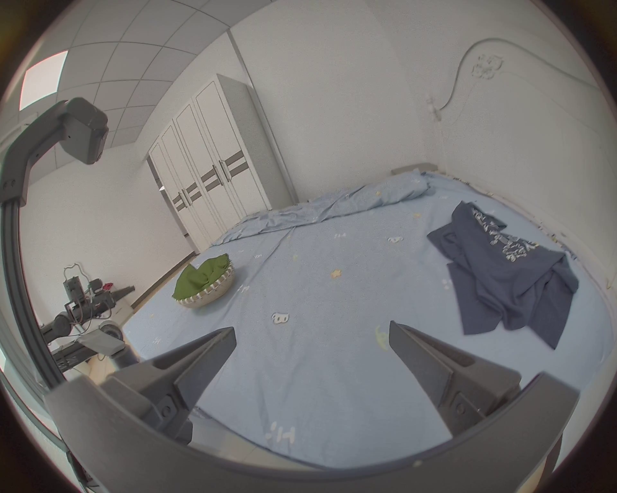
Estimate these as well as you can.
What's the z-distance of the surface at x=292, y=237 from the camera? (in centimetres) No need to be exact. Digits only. 84
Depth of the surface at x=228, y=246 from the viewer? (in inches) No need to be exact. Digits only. 45
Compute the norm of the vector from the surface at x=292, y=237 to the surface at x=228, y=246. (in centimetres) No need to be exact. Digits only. 58
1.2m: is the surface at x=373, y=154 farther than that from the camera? yes
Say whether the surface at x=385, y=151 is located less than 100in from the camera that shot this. yes
